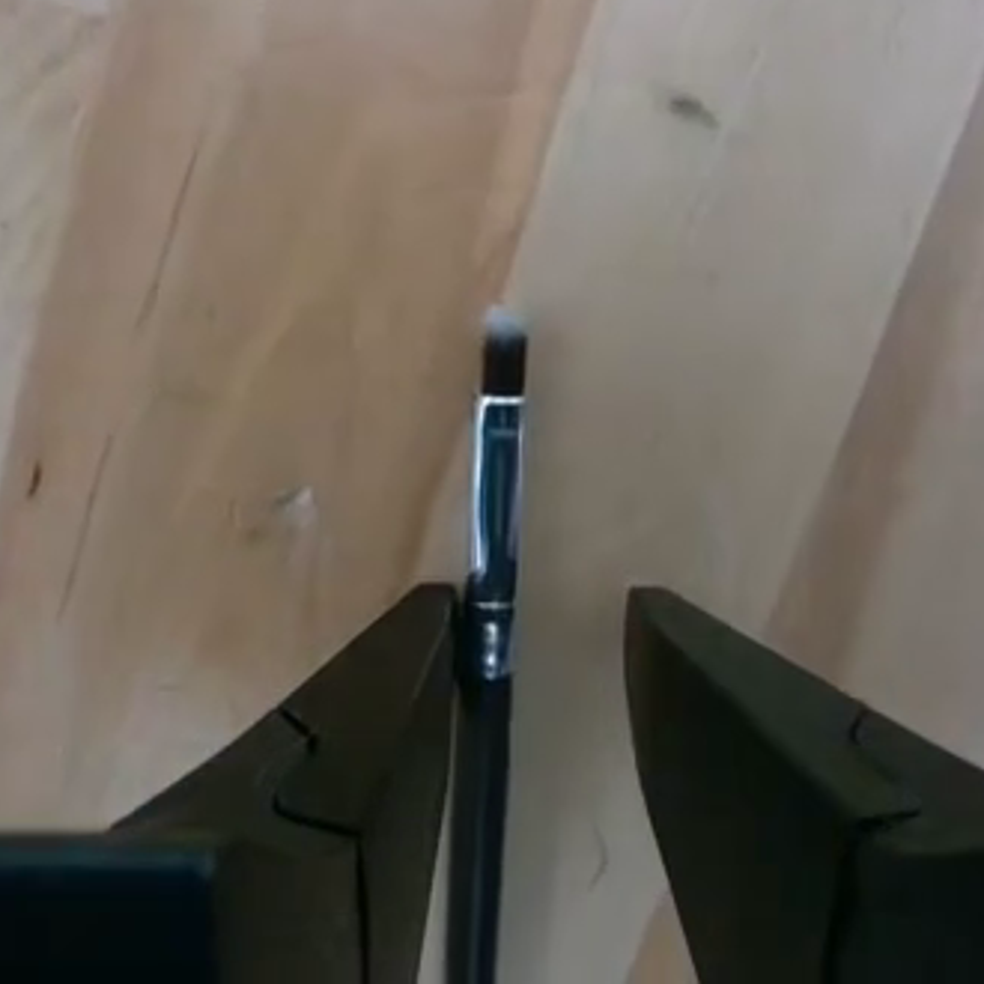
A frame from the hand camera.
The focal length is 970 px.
Distance from the end of the fingers to the thin dark brush at pixel 493,556, please. Report lengths in centimetres. Return JSON. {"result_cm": 2}
